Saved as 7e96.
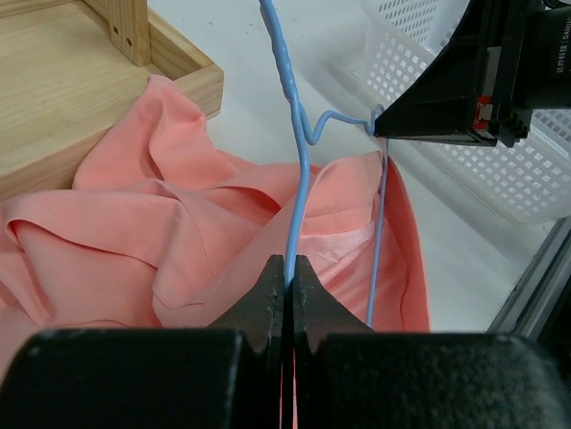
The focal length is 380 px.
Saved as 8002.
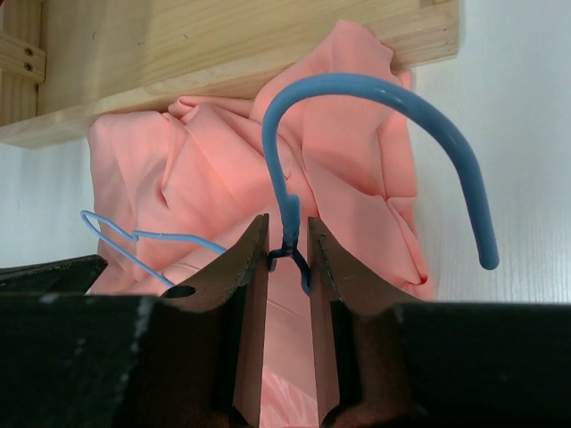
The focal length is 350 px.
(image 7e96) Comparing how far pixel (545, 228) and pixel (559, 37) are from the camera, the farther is pixel (545, 228).
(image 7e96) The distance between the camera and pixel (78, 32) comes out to 41.2 centimeters.
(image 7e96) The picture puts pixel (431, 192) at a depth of 42.3 centimeters.
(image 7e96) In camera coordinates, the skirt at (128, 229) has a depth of 23.6 centimeters.
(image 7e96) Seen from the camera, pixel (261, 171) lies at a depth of 30.2 centimeters.
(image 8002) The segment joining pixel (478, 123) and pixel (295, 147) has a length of 14.9 centimeters.
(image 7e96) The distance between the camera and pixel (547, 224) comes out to 44.2 centimeters.
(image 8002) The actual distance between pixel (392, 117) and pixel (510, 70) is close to 9.4 centimeters.
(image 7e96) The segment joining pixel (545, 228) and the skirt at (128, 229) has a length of 45.7 centimeters.
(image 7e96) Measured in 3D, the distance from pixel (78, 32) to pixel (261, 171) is 28.4 centimeters.
